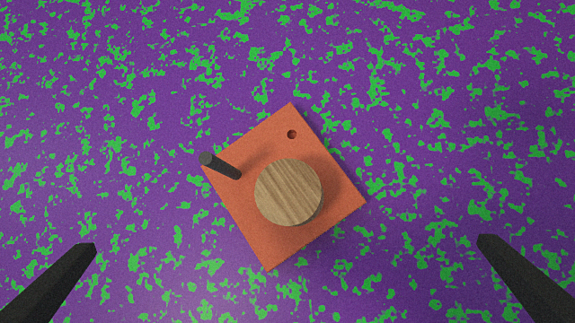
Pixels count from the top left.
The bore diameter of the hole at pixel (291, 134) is 5mm.
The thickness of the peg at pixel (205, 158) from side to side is 6mm.
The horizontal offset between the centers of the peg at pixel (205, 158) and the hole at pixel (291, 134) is 35mm.
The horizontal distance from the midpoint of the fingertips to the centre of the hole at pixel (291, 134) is 52mm.
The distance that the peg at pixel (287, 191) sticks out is 21mm.
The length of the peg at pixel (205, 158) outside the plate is 39mm.
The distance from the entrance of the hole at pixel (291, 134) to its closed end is 5mm.
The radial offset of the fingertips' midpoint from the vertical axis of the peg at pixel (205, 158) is 48mm.
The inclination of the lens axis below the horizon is 75 degrees.
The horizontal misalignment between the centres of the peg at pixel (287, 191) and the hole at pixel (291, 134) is 31mm.
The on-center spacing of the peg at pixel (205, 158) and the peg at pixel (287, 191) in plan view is 32mm.
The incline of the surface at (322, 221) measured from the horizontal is 1 degree.
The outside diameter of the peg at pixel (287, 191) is 29mm.
